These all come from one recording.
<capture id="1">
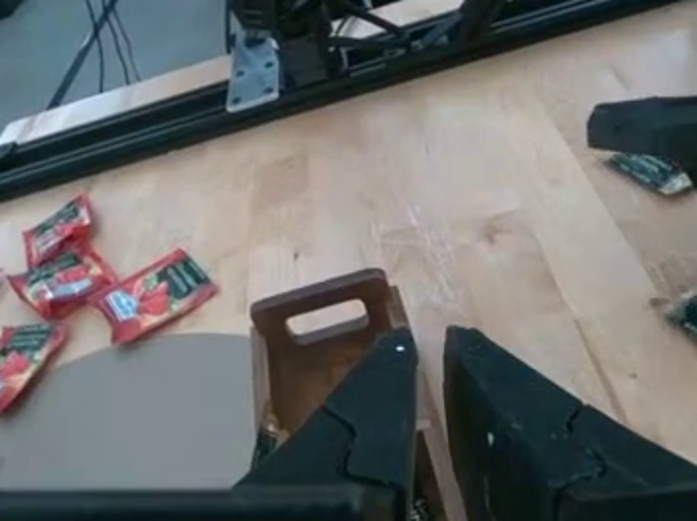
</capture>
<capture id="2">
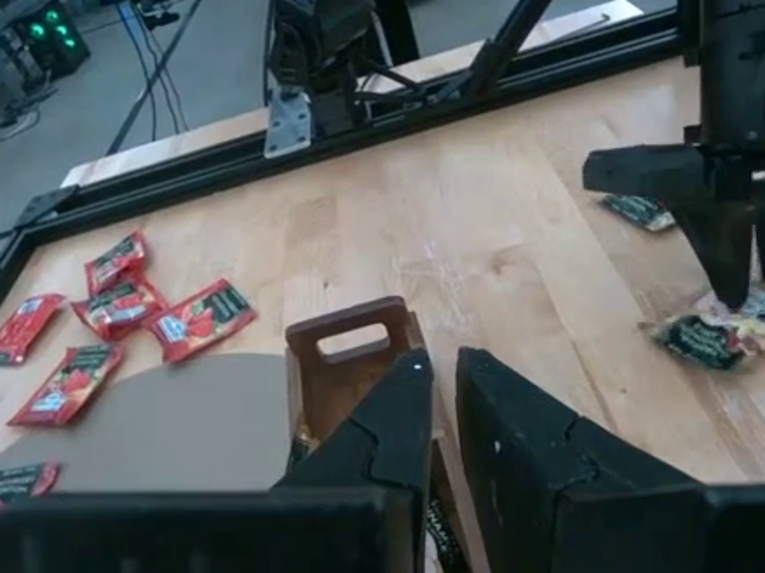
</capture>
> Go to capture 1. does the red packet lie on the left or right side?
left
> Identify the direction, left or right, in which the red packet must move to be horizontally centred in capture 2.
right
